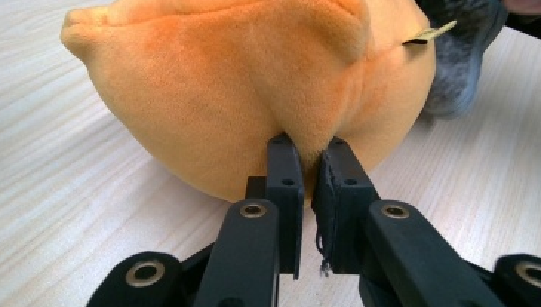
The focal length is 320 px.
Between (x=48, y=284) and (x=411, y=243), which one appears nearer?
(x=411, y=243)

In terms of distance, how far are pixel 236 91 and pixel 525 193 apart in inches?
7.29

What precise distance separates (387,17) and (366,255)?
0.078 m

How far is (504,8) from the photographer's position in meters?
0.168

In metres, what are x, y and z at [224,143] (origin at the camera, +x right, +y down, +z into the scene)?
(-0.016, -0.004, 0.110)

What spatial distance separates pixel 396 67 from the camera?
0.102m

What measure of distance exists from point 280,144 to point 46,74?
0.625 ft

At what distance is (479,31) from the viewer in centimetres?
17.5

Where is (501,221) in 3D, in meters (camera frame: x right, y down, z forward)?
(0.124, 0.037, 0.169)

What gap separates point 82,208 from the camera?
153 millimetres

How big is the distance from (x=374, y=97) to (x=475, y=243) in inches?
4.29

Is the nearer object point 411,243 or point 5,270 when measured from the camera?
point 411,243

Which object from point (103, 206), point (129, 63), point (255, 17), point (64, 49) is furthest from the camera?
point (64, 49)

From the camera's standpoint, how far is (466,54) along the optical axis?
0.180m

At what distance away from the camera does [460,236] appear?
16.2 cm

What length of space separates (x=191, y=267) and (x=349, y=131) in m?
0.071

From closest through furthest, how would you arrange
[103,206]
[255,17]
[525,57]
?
1. [255,17]
2. [103,206]
3. [525,57]

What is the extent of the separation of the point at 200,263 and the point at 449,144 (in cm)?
19.0

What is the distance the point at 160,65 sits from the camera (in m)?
0.103

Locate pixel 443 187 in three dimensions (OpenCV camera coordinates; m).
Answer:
(0.099, 0.019, 0.181)

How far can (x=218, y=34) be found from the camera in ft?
0.307

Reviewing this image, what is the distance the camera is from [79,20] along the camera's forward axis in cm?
11.9
